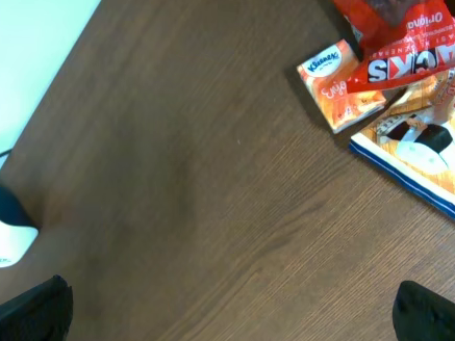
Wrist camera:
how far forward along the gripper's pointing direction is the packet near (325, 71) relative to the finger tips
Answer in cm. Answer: Close to 26.1 centimetres.
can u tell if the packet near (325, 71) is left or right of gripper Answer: Right for the packet near (325, 71).
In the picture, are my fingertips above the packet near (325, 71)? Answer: No.
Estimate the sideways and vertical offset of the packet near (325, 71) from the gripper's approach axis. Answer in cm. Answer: Shift 8.8 centimetres right and 2.7 centimetres up.
